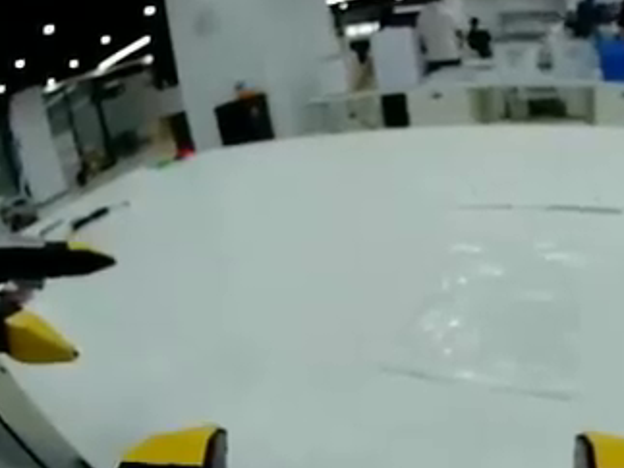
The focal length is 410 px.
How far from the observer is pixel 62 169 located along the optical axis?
469.5 centimetres

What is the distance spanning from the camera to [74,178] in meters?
4.807

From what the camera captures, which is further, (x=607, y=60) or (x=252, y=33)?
(x=252, y=33)

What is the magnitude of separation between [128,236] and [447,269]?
71.0 centimetres

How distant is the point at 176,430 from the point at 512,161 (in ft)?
2.531

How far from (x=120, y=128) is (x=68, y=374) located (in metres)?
5.332

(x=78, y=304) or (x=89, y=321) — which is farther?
(x=78, y=304)

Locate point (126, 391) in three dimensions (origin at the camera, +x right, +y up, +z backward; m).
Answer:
(-0.206, -0.164, -0.386)

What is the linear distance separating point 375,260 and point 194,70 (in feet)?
9.566

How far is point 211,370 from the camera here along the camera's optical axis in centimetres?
39.4

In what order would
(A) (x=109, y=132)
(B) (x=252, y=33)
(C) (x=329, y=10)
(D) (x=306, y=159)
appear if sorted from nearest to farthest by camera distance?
(D) (x=306, y=159) → (B) (x=252, y=33) → (C) (x=329, y=10) → (A) (x=109, y=132)

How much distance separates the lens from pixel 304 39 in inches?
111.73

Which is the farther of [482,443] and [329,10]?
[329,10]

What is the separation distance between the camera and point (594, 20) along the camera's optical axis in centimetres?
385.2

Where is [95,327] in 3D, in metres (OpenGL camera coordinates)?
(-0.320, -0.131, -0.524)

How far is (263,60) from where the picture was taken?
261.6 centimetres

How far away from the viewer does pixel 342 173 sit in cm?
92.1

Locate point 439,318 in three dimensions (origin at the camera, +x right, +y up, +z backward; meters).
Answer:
(0.124, -0.084, -0.384)

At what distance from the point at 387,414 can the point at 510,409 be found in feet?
0.315

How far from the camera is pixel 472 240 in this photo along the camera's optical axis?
0.505 m

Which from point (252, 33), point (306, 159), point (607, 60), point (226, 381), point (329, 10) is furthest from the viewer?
point (329, 10)

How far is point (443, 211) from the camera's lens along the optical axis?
610mm

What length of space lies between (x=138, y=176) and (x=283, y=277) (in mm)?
1248
